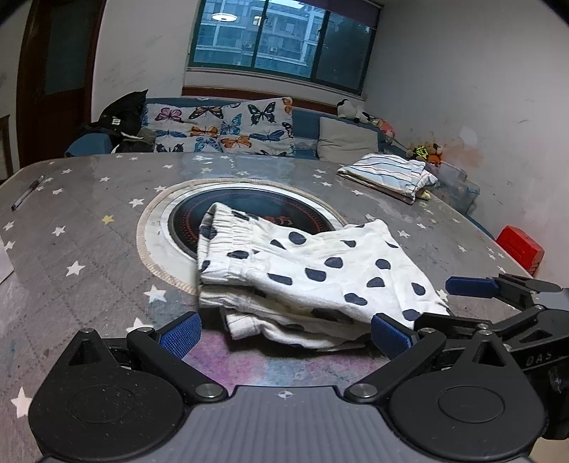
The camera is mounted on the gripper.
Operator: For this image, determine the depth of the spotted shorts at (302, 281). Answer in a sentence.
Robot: The range from the camera to the spotted shorts at (302, 281) is 0.206 meters.
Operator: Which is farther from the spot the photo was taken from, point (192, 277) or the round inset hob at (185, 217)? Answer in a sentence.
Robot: Comparing point (192, 277) with the round inset hob at (185, 217), the object at greater depth is the round inset hob at (185, 217).
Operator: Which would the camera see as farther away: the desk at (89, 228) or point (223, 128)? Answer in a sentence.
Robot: Of the desk at (89, 228) and point (223, 128), the more remote from the camera is point (223, 128).
